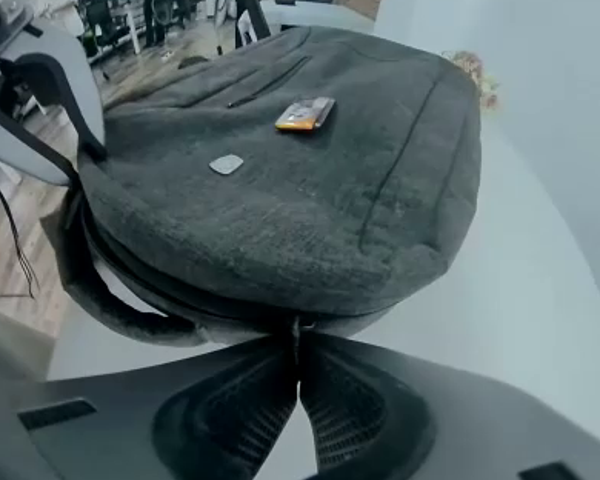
Question: From the camera, how far is pixel (x=520, y=234)?
Answer: 0.22 metres

Question: camera to pixel (x=303, y=116) distance pls
Answer: 0.18 metres

Question: Depth estimate for pixel (x=473, y=290), please.
Answer: 0.18 metres

Question: If you stretched a string from pixel (x=499, y=213) straight to pixel (x=303, y=116), how long would it be?
Answer: 0.26 metres

Question: Please report the distance between the lens and pixel (x=416, y=110).
Answer: 0.17 metres

Question: Quick one: depth of pixel (x=373, y=22)?
Answer: 1.06 metres

Question: Along the optical axis, what's the offset from pixel (x=499, y=213) to pixel (x=320, y=20)?
Answer: 0.78 metres

